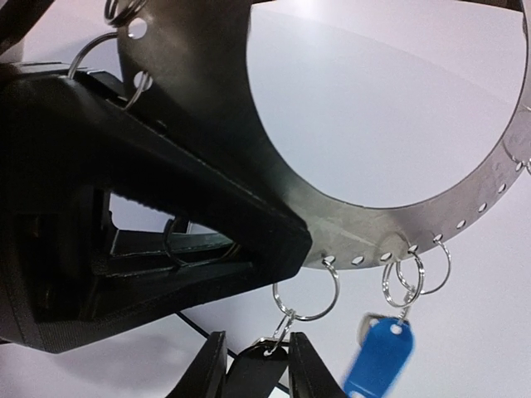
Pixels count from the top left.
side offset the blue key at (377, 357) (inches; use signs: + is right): 1.9
